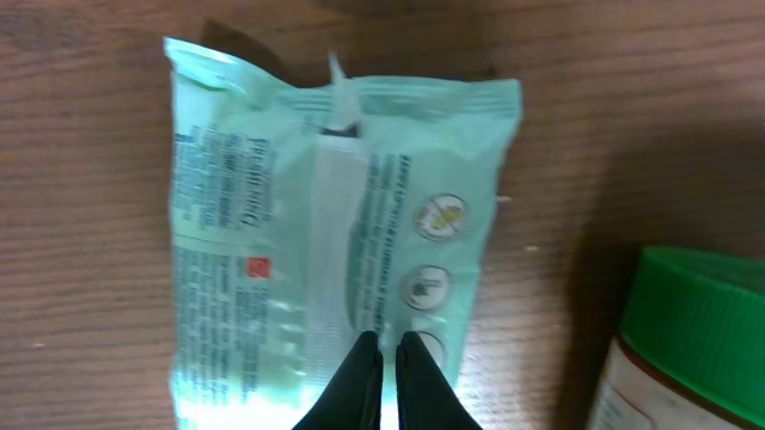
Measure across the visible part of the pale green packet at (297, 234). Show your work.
Actual size ≈ 7.4 cm
Opposite edges: (172, 234), (487, 234)
Size in pixels = 487 - 172 = 315 px
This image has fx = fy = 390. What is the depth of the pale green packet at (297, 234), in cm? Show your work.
Depth = focal length × actual size / size in pixels = 390 × 7.4 / 315 = 9.2 cm
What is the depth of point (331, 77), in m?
0.104
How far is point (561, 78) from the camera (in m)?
0.105
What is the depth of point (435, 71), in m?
0.104
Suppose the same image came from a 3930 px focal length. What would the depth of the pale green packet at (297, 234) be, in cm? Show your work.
Depth = focal length × actual size / size in pixels = 3930 × 7.4 / 315 = 92.3 cm
